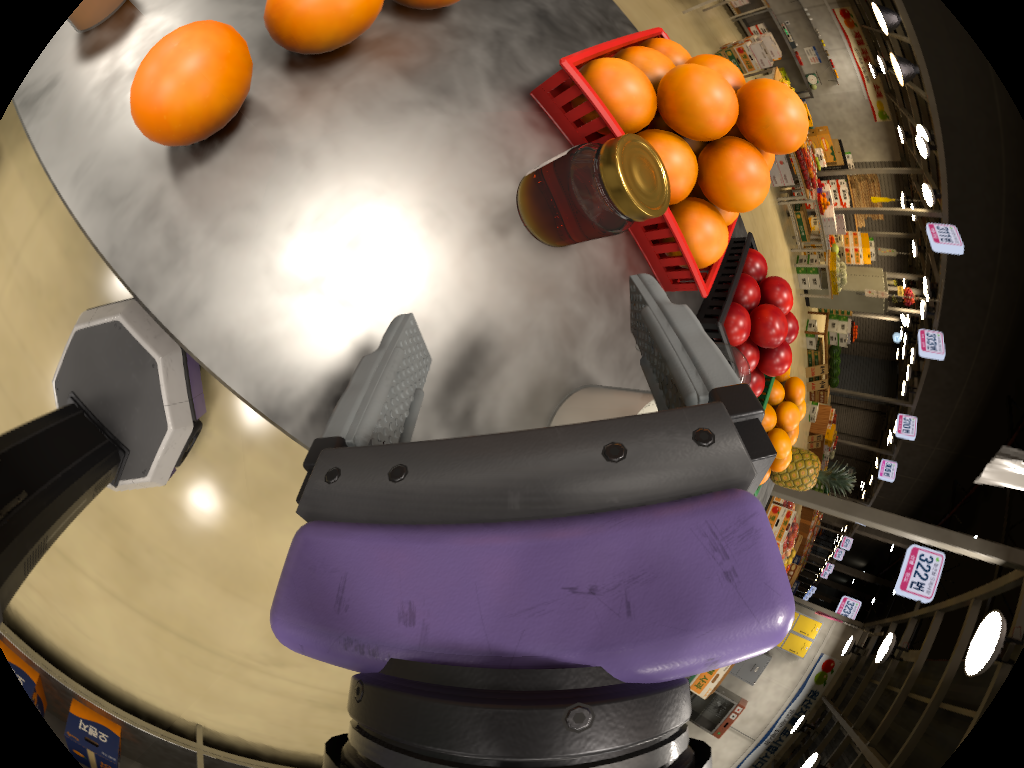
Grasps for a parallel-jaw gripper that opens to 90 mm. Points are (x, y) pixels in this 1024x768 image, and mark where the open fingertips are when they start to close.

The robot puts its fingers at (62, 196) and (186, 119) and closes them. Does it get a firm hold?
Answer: No

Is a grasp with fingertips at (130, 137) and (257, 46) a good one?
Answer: Yes

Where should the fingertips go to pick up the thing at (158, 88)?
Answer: [[123, 134], [263, 52]]

